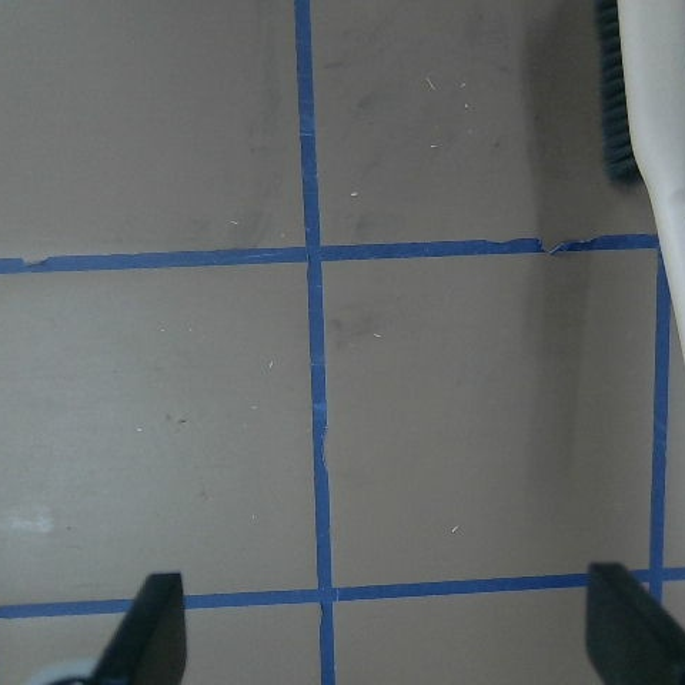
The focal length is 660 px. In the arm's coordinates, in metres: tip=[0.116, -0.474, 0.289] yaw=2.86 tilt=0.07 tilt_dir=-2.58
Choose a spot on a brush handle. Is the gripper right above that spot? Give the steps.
Brush handle: at (652, 24)
Going straight down, the gripper lands at: (332, 408)
Gap right in the image ~ 0.185 m
Gap up in the image ~ 0.226 m
Image right, in the arm's axes = (cos(yaw), sin(yaw)) = (cos(2.86), sin(2.86)) = (-0.961, 0.278)
Image up, in the arm's axes = (-sin(yaw), cos(yaw)) = (-0.278, -0.961)
Move = gap right * image right + gap up * image up = 0.185 * (-0.961, 0.278) + 0.226 * (-0.278, -0.961) = (-0.241, -0.166) m
Target = tip + move = (0.116, -0.474) + (-0.241, -0.166) = (-0.125, -0.640) m
Distance to move = sqrt((-0.241)**2 + (-0.166)**2) = 0.293 m
Lined up (within 0.02 m)? 0.293 >= 0.02, so no
